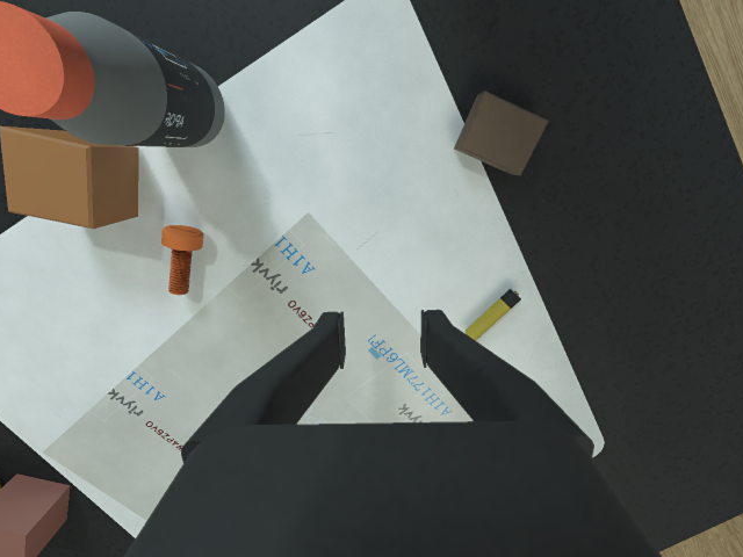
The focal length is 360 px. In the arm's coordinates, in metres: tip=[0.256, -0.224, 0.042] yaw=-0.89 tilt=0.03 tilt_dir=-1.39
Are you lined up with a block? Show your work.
Block: pixel (500, 134)
Where the gripper would land: (378, 283)
Error right in the image ≈ 0.071 m
Error up in the image ≈ 0.093 m
Image right, in the arm's axes = (cos(yaw), sin(yaw)) = (cos(-0.89), sin(-0.89)) = (0.629, -0.777)
Image up, in the arm's axes = (-sin(yaw), cos(yaw)) = (0.777, 0.629)
Move = error right × image right + error up × image up = 0.071 × (0.629, -0.777) + 0.093 × (0.777, 0.629) = (0.117, 0.003) m
Target = tip + move = (0.256, -0.224) + (0.117, 0.003) = (0.373, -0.221) m
Distance to move = √(0.117² + 0.003²) = 0.117 m
Lined up (within 0.02 m)? 0.117 ≥ 0.02, so no
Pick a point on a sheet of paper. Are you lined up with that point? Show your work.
Sheet of paper: pixel (238, 342)
Where the gripper would land: (378, 283)
Error right in the image ≈ -0.103 m
Error up in the image ≈ -0.043 m
Image right, in the arm's axes = (cos(yaw), sin(yaw)) = (cos(-0.89), sin(-0.89)) = (0.629, -0.777)
Image up, in the arm's axes = (-sin(yaw), cos(yaw)) = (0.777, 0.629)
Move = error right × image right + error up × image up = -0.103 × (0.629, -0.777) + (-0.043) × (0.777, 0.629) = (-0.098, 0.053) m
Target = tip + move = (0.256, -0.224) + (-0.098, 0.053) = (0.158, -0.171) m
Distance to move = √((-0.098)² + 0.053²) = 0.111 m
Lined up (within 0.02 m)? 0.111 ≥ 0.02, so no
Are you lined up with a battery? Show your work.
Battery: pixel (492, 315)
Where the gripper would land: (378, 283)
Error right in the image ≈ 0.078 m
Error up in the image ≈ -0.023 m
Image right, in the arm's axes = (cos(yaw), sin(yaw)) = (cos(-0.89), sin(-0.89)) = (0.629, -0.777)
Image up, in the arm's axes = (-sin(yaw), cos(yaw)) = (0.777, 0.629)
Move = error right × image right + error up × image up = 0.078 × (0.629, -0.777) + (-0.023) × (0.777, 0.629) = (0.031, -0.075) m
Target = tip + move = (0.256, -0.224) + (0.031, -0.075) = (0.287, -0.299) m
Distance to move = √(0.031² + (-0.075)²) = 0.081 m
Lined up (within 0.02 m)? 0.081 ≥ 0.02, so no
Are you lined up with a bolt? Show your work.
Bolt: pixel (181, 254)
Where the gripper would land: (378, 283)
Error right in the image ≈ -0.122 m
Error up in the image ≈ 0.029 m
Image right, in the arm's axes = (cos(yaw), sin(yaw)) = (cos(-0.89), sin(-0.89)) = (0.629, -0.777)
Image up, in the arm's axes = (-sin(yaw), cos(yaw)) = (0.777, 0.629)
Move = error right × image right + error up × image up = -0.122 × (0.629, -0.777) + 0.029 × (0.777, 0.629) = (-0.054, 0.113) m
Target = tip + move = (0.256, -0.224) + (-0.054, 0.113) = (0.202, -0.111) m
Distance to move = √((-0.054)² + 0.113²) = 0.125 m
Lined up (within 0.02 m)? 0.125 ≥ 0.02, so no
